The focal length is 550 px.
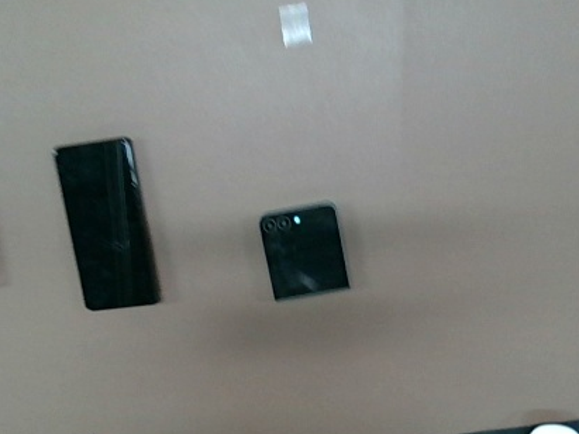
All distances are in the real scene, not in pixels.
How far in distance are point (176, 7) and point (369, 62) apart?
17.2cm

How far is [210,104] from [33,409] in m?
0.362

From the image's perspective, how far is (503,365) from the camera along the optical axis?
0.520m

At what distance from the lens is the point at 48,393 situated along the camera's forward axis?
550 mm

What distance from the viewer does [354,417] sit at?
0.538 meters

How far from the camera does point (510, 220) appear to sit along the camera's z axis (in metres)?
0.495

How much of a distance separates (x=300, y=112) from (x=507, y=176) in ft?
0.636

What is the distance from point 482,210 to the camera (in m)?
0.495

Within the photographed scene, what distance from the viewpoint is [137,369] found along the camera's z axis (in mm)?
540

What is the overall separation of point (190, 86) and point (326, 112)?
0.121m

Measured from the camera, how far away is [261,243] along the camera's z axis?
51.1cm

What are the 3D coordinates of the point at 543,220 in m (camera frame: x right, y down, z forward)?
(0.231, 0.003, 0.494)

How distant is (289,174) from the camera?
0.498 meters

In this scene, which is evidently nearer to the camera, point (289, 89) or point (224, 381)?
point (289, 89)

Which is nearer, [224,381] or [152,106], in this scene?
[152,106]

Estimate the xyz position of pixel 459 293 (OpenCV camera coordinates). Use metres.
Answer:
(0.161, 0.073, 0.510)

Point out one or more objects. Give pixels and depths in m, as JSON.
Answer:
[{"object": "flip phone", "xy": [304, 254], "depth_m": 0.506}, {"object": "slab", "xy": [109, 224], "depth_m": 0.507}]
